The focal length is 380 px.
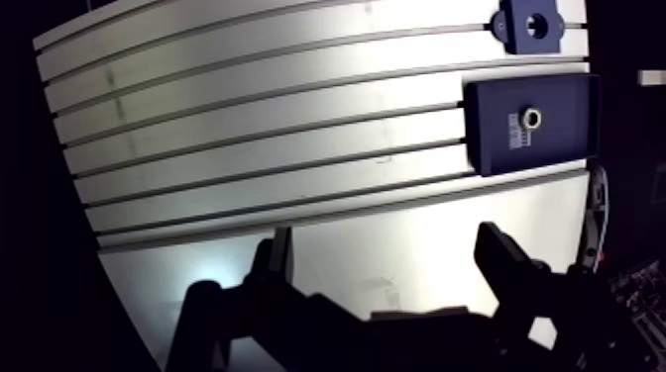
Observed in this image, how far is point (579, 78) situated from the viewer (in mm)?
438

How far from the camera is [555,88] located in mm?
445

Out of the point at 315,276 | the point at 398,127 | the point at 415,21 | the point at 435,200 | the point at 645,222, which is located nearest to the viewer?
the point at 415,21

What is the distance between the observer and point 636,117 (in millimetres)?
1404

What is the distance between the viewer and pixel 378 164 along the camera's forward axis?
0.494 m

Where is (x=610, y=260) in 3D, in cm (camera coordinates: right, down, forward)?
(171.2, 41.7, 172.5)

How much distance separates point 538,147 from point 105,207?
64.6cm

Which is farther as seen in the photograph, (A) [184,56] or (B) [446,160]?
(B) [446,160]

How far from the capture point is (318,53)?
1.436 ft

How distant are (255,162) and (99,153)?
0.762 ft

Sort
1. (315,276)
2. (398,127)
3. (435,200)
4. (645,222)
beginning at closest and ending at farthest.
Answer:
1. (398,127)
2. (435,200)
3. (315,276)
4. (645,222)

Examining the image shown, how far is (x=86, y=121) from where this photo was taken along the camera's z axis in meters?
0.460

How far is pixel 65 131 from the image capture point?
0.463m

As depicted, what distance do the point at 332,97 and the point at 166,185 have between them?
0.255 m

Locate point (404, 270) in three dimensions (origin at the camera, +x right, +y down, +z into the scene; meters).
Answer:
(0.129, 0.121, 0.551)

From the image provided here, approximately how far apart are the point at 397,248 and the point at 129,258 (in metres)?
0.408

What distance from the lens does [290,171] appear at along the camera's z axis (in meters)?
0.496

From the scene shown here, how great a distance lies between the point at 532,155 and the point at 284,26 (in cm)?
38.2

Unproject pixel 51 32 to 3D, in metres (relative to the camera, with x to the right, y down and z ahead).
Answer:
(-0.382, -0.226, 0.409)

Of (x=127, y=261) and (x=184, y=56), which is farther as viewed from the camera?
(x=127, y=261)

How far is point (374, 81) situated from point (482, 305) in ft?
1.360

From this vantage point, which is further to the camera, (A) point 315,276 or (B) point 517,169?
(A) point 315,276

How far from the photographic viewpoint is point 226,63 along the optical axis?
1.455 ft
